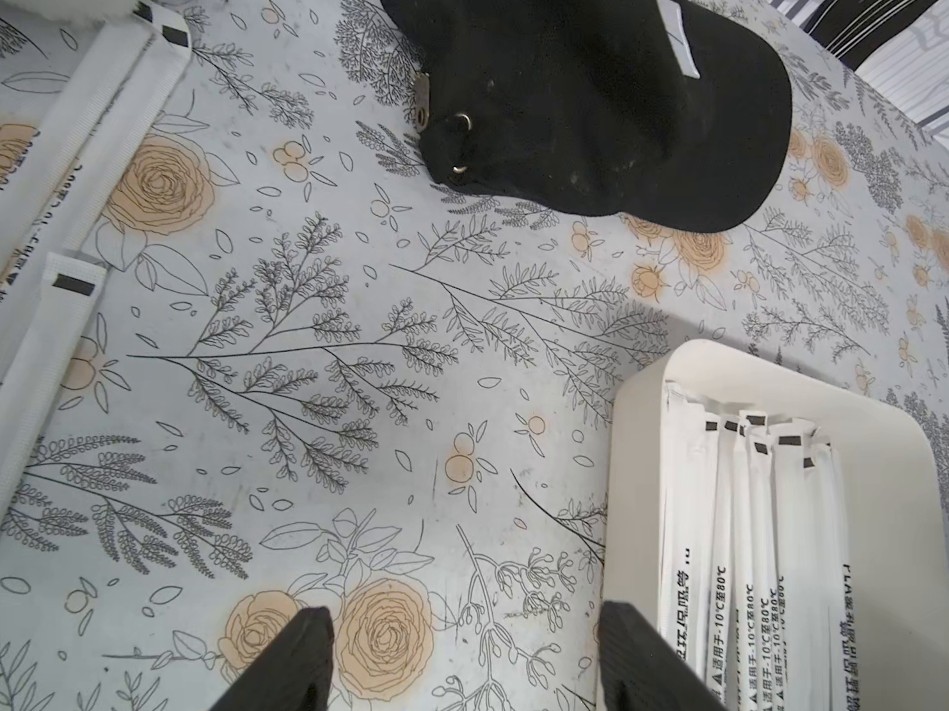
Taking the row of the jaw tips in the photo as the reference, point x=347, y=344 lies above it.
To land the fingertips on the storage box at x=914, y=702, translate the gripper 9.0 in right, 5.7 in down and 2.4 in forward.
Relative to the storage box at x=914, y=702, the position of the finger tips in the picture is higher.
